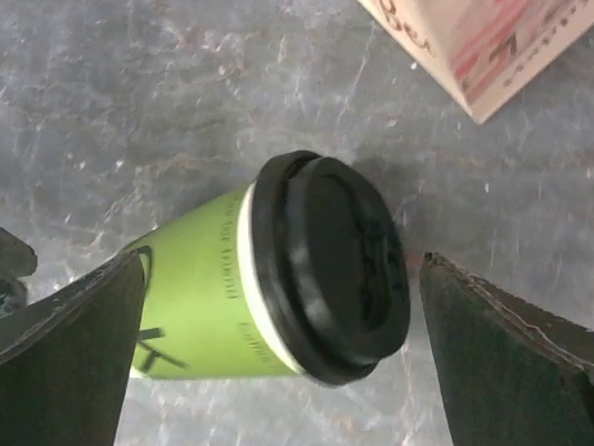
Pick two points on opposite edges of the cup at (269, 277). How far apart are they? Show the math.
Physical span ≈ 7.3 cm
Endpoints: (267, 164), (271, 375)
Span in pixels = √((271 - 267)² + (375 - 164)²) = 211 px
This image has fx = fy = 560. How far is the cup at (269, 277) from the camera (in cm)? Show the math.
Distance from the camera = focal length · physical span / span in pixels = 560 · 7.3 / 211 = 19.4 cm
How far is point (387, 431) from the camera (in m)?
0.253
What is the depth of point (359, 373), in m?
0.189
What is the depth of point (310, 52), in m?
0.268
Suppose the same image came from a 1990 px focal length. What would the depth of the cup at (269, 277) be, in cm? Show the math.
Distance from the camera = focal length · physical span / span in pixels = 1990 · 7.3 / 211 = 68.8 cm
